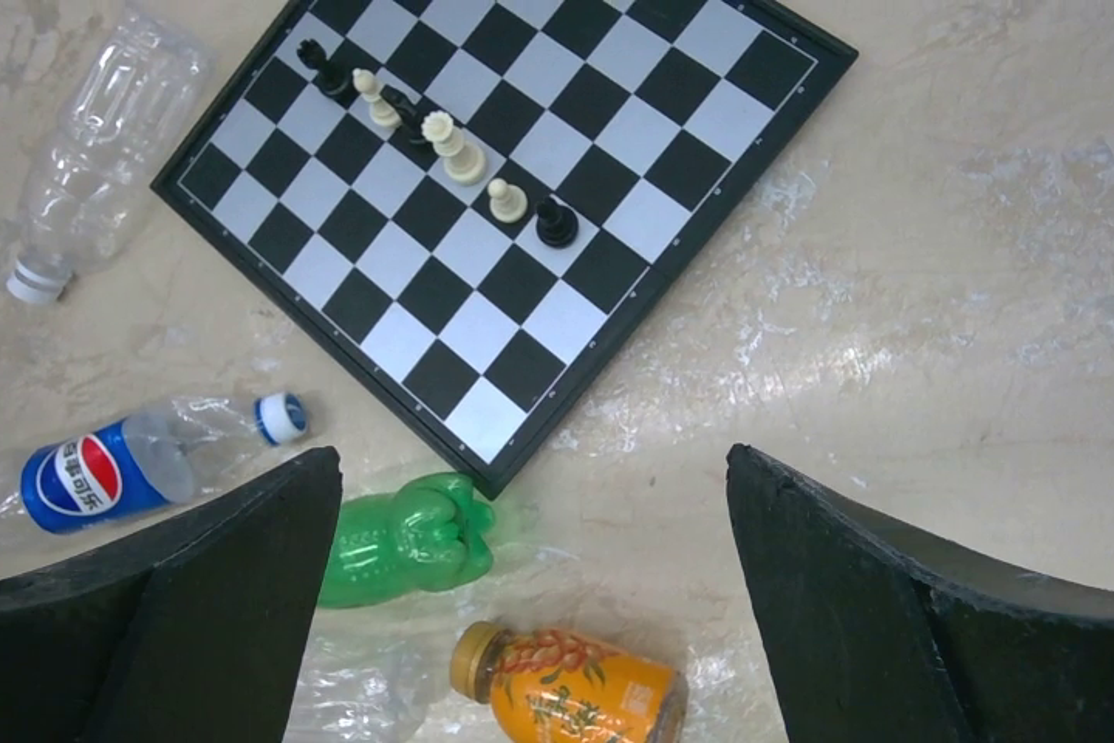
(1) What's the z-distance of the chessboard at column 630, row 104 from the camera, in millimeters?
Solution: approximately 381 mm
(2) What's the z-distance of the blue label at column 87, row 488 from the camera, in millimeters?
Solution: approximately 398 mm
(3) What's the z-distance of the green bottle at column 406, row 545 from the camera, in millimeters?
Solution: approximately 337 mm
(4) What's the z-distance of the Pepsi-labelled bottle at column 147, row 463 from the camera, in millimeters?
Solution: approximately 398 mm
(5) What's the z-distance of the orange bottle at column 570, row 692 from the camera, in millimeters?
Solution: approximately 316 mm
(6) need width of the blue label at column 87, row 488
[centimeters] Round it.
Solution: approximately 5 cm
